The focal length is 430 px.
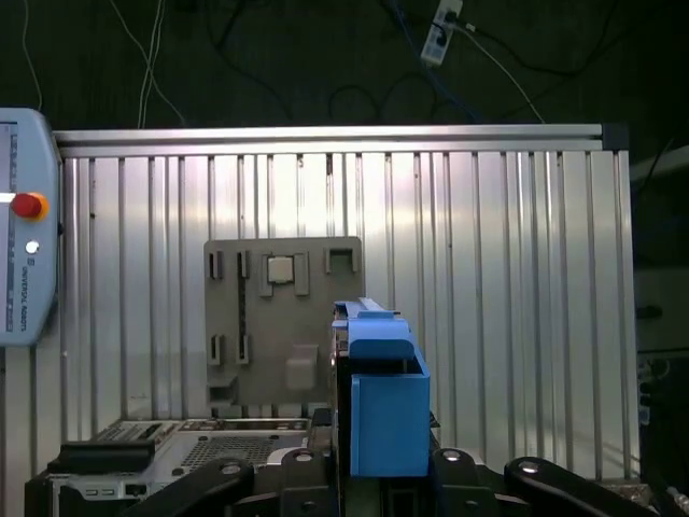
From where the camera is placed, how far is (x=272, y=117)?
4.657 feet

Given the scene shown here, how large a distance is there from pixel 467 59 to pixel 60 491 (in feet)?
5.081

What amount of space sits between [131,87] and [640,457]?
1633 mm

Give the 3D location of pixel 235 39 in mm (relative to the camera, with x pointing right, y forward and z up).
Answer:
(-358, 1420, 751)

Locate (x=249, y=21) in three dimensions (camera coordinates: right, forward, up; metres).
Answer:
(-0.311, 1.422, 0.813)

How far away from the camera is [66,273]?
1.857ft

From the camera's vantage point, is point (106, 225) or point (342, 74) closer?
point (106, 225)

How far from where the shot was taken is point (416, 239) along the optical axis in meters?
0.582

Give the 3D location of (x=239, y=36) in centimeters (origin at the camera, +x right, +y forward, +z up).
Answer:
(-34.3, 142.1, 76.2)

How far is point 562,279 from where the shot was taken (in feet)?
1.921

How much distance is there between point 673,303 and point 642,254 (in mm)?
472

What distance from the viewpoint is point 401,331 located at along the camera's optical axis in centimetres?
12.0

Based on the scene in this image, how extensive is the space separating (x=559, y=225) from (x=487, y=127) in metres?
0.168

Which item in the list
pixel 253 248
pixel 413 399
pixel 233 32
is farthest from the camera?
pixel 233 32

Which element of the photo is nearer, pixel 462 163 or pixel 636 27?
pixel 462 163

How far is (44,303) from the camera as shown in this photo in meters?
0.526

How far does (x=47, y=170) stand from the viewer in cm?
53.0

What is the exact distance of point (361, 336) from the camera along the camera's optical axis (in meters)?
0.114

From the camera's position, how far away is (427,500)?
0.361 ft

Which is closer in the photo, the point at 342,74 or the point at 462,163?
the point at 462,163

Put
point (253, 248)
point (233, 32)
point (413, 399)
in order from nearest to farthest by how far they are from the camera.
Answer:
point (413, 399)
point (253, 248)
point (233, 32)

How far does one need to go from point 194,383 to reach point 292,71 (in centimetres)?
117.4

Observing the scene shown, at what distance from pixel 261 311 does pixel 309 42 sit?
117.9cm
